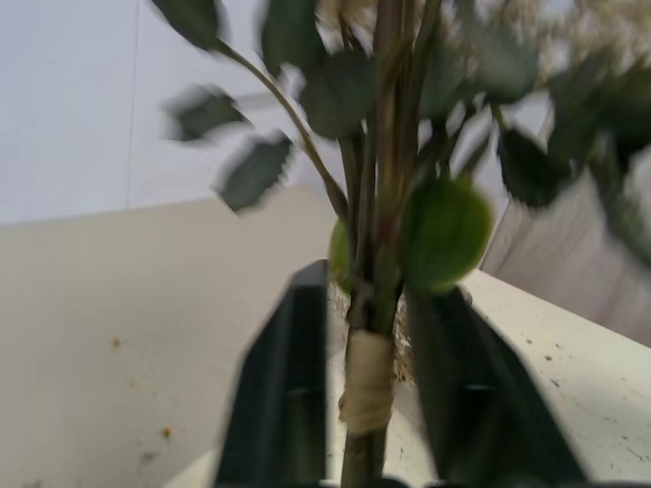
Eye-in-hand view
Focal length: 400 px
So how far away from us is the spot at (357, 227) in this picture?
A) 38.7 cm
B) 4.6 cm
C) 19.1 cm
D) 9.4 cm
D)
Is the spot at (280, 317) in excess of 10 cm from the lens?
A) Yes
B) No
B)
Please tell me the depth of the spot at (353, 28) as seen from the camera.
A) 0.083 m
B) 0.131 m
A)
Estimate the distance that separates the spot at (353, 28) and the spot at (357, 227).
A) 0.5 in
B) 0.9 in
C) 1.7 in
C)
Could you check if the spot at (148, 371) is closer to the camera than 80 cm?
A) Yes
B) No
A)
